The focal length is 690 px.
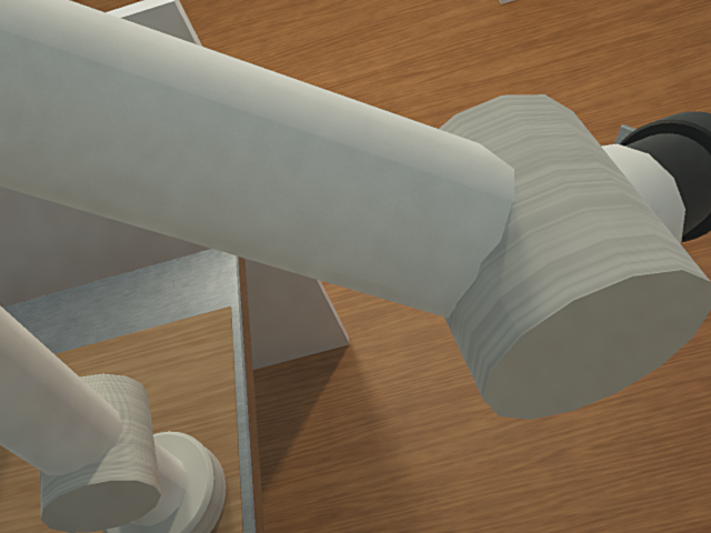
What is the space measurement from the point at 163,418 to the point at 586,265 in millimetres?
558

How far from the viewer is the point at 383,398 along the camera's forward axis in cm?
130.9

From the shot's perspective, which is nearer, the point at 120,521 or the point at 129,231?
the point at 120,521

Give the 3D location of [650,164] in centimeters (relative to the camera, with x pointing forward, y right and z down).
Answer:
(27.6, 11.9, -4.1)

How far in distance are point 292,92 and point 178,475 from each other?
1.472 feet

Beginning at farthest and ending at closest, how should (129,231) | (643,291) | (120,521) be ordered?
1. (129,231)
2. (120,521)
3. (643,291)

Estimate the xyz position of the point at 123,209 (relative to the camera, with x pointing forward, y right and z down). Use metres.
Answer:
(0.211, -0.071, -0.018)

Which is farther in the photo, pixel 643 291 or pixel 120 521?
pixel 120 521

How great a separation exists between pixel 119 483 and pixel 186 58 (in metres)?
0.36

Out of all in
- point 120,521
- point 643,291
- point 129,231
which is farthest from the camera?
point 129,231

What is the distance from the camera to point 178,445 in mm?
611

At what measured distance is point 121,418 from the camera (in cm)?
50.8

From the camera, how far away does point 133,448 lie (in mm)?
497

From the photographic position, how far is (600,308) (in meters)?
0.20

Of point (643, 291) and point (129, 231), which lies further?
point (129, 231)

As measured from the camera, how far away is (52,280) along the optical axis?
110.0 centimetres

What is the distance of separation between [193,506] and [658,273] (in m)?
0.48

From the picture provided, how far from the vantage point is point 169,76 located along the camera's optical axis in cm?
20.0

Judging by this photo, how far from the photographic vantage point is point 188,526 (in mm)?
567

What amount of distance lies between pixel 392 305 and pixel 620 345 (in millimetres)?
1199

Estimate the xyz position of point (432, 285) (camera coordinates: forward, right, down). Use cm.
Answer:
(22.3, 2.5, 0.6)

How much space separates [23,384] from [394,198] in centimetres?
29.6

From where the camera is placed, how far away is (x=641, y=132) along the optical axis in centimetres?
35.8
